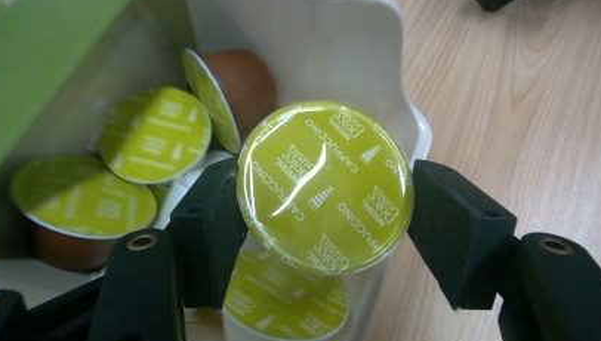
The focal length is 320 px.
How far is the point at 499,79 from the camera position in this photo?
21.5 centimetres

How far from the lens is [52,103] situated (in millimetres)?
131

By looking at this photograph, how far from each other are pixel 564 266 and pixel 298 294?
0.269 ft

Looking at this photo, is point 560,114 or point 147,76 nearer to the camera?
point 147,76

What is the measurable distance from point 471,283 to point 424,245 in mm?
18

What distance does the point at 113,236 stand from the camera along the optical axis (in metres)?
0.123

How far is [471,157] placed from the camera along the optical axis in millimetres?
196

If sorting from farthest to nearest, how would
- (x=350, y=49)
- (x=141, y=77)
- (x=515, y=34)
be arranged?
(x=515, y=34), (x=141, y=77), (x=350, y=49)

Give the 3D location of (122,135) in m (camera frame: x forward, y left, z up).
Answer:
(0.156, 0.087, 0.017)

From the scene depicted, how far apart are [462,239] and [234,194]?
5.7 centimetres

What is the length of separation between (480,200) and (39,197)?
0.148m

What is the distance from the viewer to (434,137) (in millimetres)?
207

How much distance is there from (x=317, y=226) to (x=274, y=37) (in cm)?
10.3

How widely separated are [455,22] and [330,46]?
0.159m

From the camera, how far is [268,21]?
14.0 centimetres

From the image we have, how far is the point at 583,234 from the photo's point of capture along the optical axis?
165 mm

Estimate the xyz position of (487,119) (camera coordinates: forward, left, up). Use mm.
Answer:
(204, -119, 32)

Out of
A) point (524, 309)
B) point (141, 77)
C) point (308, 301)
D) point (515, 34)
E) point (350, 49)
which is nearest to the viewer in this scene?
point (524, 309)

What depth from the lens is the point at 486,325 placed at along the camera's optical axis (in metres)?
0.156

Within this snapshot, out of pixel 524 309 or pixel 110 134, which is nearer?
pixel 524 309

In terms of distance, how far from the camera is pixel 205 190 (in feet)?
0.261

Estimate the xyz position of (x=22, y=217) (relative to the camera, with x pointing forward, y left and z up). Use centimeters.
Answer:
(12.2, 10.8, -1.8)
